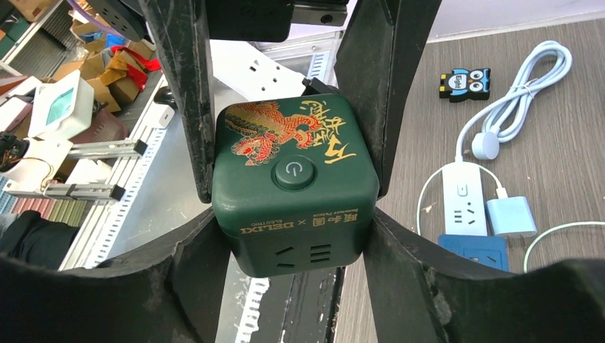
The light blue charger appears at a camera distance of 35.0 centimetres.
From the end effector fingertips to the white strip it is 30.5 centimetres.
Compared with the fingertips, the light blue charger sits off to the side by 23.9 centimetres to the right.
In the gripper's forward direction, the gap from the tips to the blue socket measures 4.7 centimetres.
